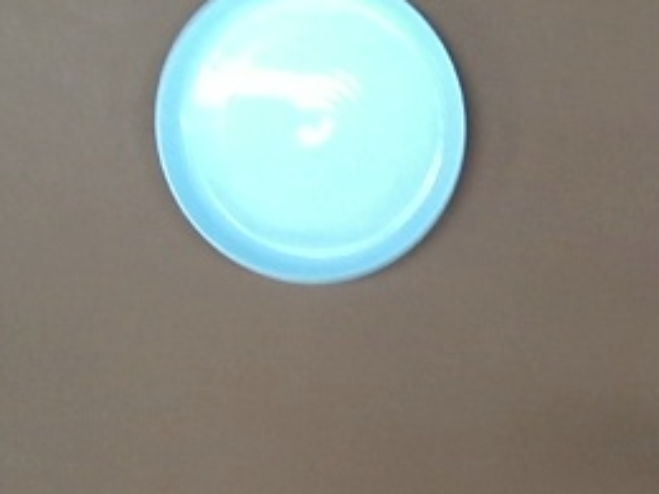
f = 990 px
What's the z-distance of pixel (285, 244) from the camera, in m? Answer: 0.619 meters
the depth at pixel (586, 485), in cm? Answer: 60.9 centimeters
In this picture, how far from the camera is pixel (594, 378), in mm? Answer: 603 millimeters
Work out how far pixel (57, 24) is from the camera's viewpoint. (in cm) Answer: 63.3 centimeters
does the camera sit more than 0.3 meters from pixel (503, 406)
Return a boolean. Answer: True
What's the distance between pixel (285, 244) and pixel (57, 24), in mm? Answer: 193 millimeters
